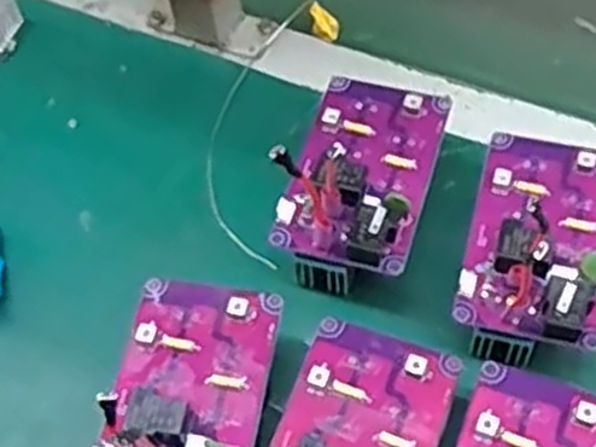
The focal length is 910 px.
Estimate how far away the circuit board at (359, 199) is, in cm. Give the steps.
Endpoints: (344, 77), (344, 294)
Actual span ≈ 14.1 cm
Apparent span = 294 - 77 = 217 px
Depth = focal length × actual span / apparent span = 910 × 14.1 / 217 = 59.1 cm
